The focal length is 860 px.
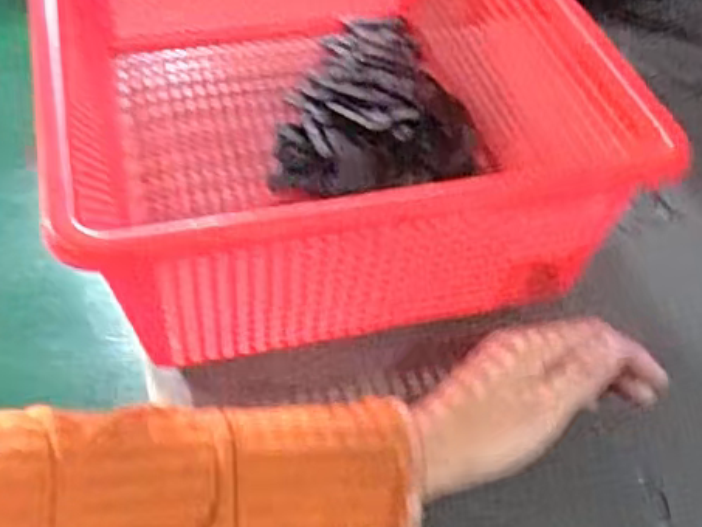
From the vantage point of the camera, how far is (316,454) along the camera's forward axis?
1.234ft

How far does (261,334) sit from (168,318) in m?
0.06

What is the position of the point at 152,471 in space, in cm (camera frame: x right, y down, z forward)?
(-8.0, 8.4, 35.2)

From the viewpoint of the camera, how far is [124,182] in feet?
1.85

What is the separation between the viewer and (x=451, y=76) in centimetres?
65.2

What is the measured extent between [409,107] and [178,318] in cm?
26.5

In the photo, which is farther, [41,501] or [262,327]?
[262,327]

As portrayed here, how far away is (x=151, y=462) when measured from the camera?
1.156 ft

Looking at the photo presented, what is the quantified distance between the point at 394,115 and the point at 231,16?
0.18 meters

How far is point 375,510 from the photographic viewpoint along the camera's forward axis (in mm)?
372

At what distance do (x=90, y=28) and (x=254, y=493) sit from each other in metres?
0.44

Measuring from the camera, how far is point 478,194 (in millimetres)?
401

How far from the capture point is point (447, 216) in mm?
409

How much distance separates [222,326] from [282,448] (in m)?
0.09

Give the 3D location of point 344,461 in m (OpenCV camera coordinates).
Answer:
(-0.003, 0.086, 0.375)

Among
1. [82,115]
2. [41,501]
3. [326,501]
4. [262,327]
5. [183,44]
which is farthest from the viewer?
[183,44]

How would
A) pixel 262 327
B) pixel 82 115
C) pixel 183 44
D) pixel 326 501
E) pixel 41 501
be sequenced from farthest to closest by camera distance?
pixel 183 44 → pixel 82 115 → pixel 262 327 → pixel 326 501 → pixel 41 501

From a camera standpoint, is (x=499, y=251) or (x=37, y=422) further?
(x=499, y=251)

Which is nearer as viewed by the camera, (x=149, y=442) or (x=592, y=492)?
(x=149, y=442)

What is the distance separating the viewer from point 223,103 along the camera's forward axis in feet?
2.08

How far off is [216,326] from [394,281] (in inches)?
3.72

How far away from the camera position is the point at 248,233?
14.61 inches

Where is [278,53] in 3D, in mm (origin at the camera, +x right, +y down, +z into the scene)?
(-58, -167, 693)
